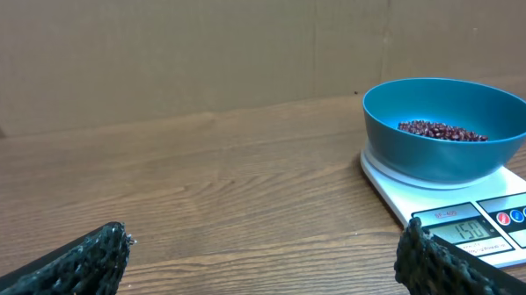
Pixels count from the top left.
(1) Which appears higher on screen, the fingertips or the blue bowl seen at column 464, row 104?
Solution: The blue bowl seen at column 464, row 104.
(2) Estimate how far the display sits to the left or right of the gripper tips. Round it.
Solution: Right 19 centimeters.
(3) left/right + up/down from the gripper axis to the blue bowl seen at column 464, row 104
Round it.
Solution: Right 26 centimeters, down 5 centimeters.
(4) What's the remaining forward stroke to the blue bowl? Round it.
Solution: About 28 centimeters.
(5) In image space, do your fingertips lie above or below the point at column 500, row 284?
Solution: Above.
